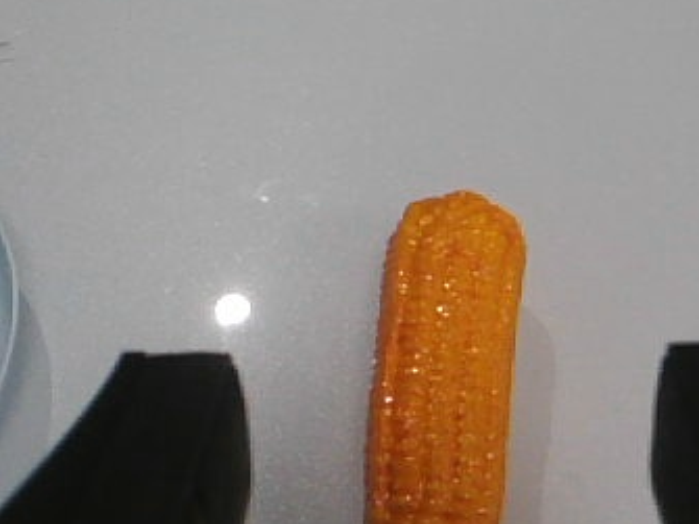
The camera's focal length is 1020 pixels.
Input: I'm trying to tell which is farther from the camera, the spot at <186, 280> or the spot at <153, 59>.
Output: spot at <153, 59>
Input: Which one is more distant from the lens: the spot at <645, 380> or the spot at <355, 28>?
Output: spot at <355, 28>
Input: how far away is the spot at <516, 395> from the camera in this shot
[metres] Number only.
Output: 0.339
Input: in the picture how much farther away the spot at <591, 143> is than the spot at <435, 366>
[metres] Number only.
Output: 0.091
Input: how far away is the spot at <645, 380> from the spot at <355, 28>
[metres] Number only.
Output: 0.194
